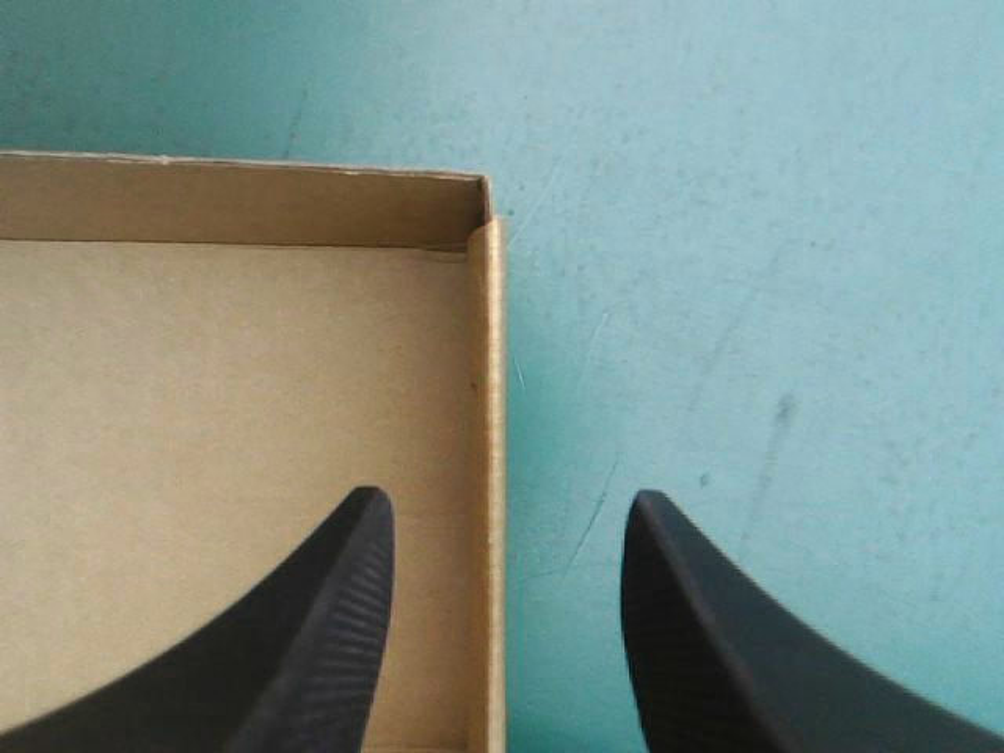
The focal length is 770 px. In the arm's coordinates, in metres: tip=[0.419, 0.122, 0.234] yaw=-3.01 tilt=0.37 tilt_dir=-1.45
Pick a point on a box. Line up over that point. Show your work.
Box: at (204, 378)
Going straight down, the gripper lands at: (499, 436)
Offset right in the image ≈ -0.098 m
Offset up in the image ≈ 0.019 m
Image right, in the arm's axes = (cos(yaw), sin(yaw)) = (cos(-3.01), sin(-3.01)) = (-0.991, -0.131)
Image up, in the arm's axes = (-sin(yaw), cos(yaw)) = (0.131, -0.991)
Move = offset right × image right + offset up × image up = -0.098 × (-0.991, -0.131) + 0.019 × (0.131, -0.991) = (0.100, -0.006) m
Target = tip + move = (0.419, 0.122) + (0.100, -0.006) = (0.519, 0.116) m
Length of the move = √(0.100² + (-0.006)²) = 0.100 m
Lined up before the move (within 0.02 m)? 0.100 ≥ 0.02, so no
